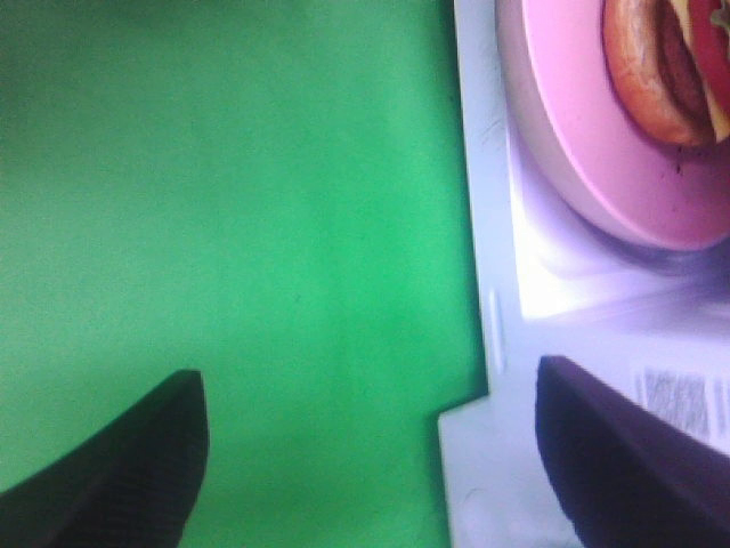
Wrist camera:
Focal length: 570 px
To drag the burger at pixel (665, 46) across to the green cloth at pixel (234, 202), does it go up or down in the image?
Down
Which 3D move takes the pink plate at pixel (657, 194) to the green cloth at pixel (234, 202), stated as camera left/right, up/down and forward/back distances?
Left: 199mm; down: 8mm; back: 48mm
What sideways direction in this view does the bun at pixel (632, 22) need to be moved for it to be in line with the gripper?
Left
